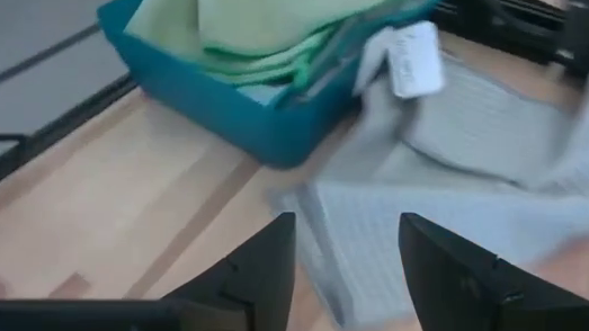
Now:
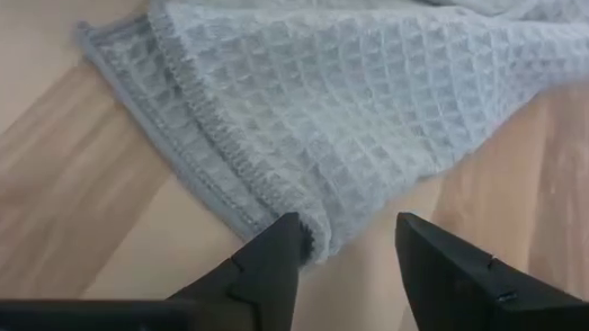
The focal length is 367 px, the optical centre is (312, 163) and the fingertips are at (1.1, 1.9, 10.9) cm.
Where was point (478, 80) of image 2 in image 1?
[508, 233]
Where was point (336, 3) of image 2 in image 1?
[412, 179]
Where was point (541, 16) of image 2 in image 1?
[560, 189]
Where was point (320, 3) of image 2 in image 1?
[401, 179]
